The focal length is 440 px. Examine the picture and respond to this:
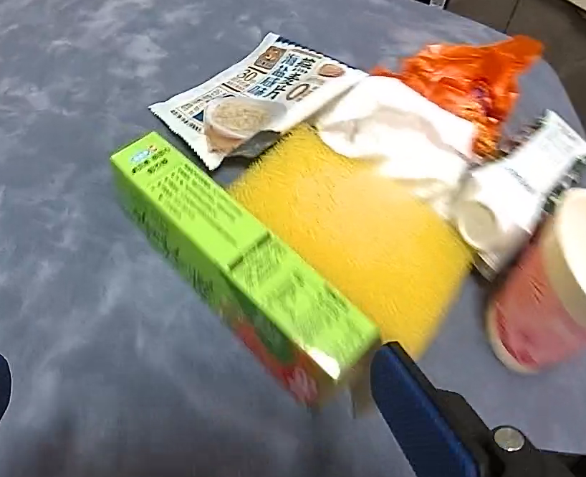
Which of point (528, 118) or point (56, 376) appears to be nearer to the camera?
point (56, 376)

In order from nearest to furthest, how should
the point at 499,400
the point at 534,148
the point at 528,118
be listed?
the point at 499,400, the point at 534,148, the point at 528,118

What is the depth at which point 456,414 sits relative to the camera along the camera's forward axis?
0.087 m

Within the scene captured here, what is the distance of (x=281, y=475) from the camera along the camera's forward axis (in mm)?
172

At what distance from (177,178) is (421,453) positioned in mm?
157

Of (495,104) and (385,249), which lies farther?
(495,104)

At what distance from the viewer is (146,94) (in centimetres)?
28.1

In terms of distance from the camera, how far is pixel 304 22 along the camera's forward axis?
36.3 centimetres

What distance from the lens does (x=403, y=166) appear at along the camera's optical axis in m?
0.233

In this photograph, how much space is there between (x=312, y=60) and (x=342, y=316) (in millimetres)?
172

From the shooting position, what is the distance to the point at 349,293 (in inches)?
7.71

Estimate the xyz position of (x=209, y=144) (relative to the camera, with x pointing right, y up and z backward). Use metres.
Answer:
(-0.048, 0.055, -0.250)

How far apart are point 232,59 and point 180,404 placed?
0.250 metres

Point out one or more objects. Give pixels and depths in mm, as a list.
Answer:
- food packet [251, 98]: 268 mm

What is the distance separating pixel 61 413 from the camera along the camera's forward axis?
16.5cm

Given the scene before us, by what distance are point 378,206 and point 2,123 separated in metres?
0.251

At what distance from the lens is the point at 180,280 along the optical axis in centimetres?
21.2

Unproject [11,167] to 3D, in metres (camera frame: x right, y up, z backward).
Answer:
(-0.172, 0.044, -0.230)
